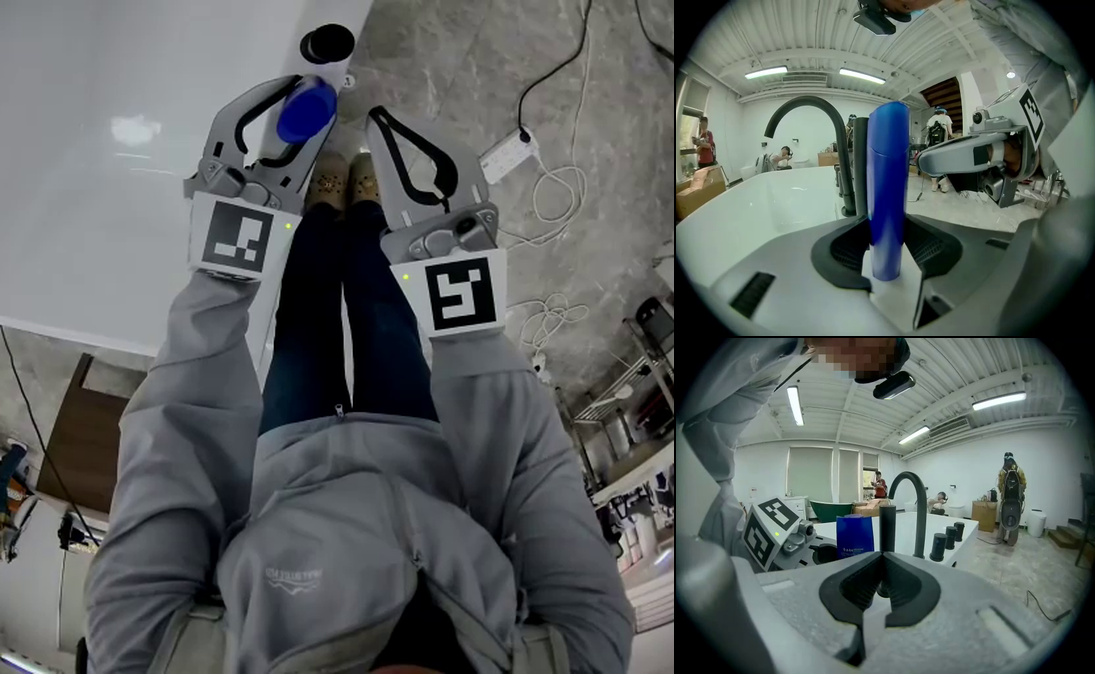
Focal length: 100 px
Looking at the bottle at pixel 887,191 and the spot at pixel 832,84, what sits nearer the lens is the bottle at pixel 887,191.
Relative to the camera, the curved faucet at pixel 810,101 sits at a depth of 0.17 metres.
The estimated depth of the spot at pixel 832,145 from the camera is 2.66 metres.
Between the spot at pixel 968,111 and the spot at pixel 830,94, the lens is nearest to the spot at pixel 968,111.
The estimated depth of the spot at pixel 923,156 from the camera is 0.11 metres.
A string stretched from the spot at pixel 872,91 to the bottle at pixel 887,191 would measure 4.05 metres.
